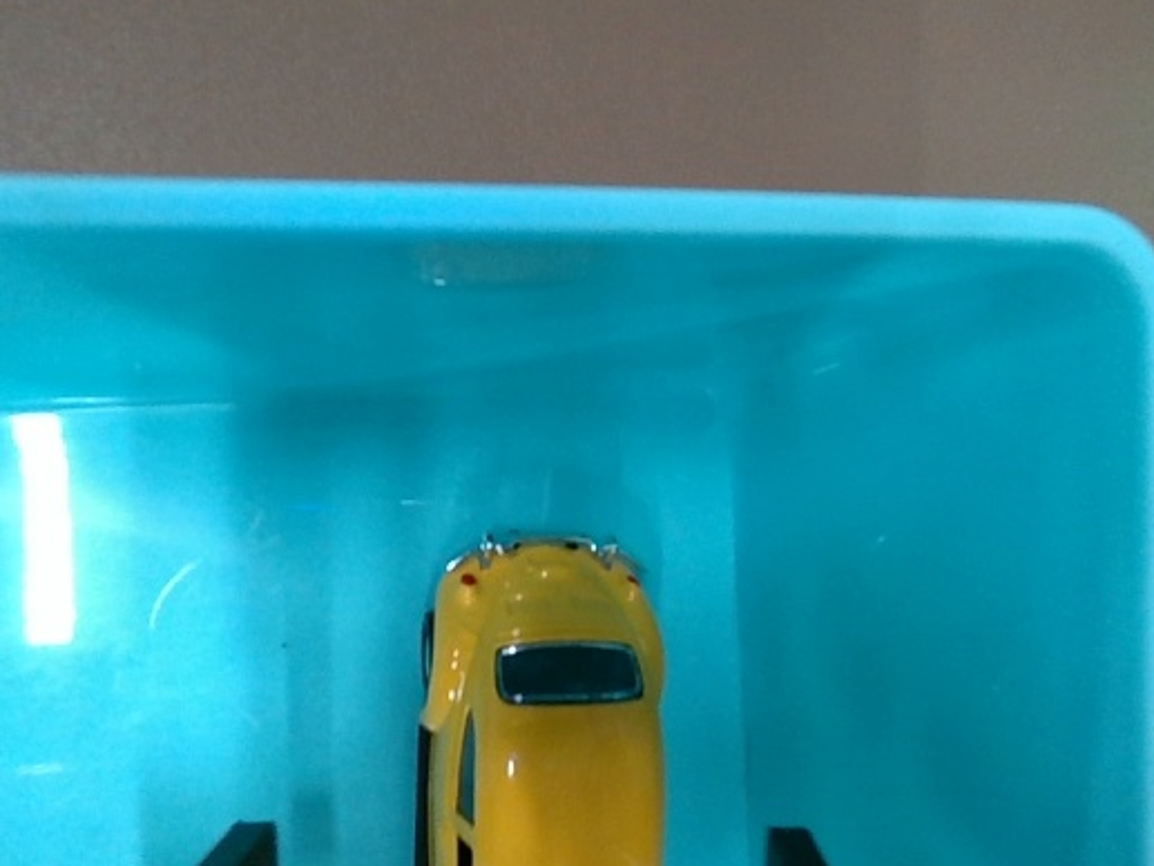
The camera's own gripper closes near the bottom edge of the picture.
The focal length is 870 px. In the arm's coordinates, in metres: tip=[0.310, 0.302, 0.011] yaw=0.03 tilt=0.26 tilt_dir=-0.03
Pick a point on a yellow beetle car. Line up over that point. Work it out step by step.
Yellow beetle car: at (539, 840)
Going straight down, the gripper lands at: (524, 847)
Gap right in the picture ≈ -0.002 m
Gap up in the picture ≈ 0.012 m
Picture right, in the arm's axes = (cos(yaw), sin(yaw)) = (cos(0.03), sin(0.03)) = (1.000, 0.030)
Picture up, in the arm's axes = (-sin(yaw), cos(yaw)) = (-0.030, 1.000)
Move = gap right × picture right + gap up × picture up = -0.002 × (1.000, 0.030) + 0.012 × (-0.030, 1.000) = (-0.002, 0.012) m
New position = tip + move = (0.310, 0.302) + (-0.002, 0.012) = (0.308, 0.314) m
Length of the move = √((-0.002)² + 0.012²) = 0.012 m
Lined up before moving (within 0.02 m)? 0.012 < 0.02, so yes
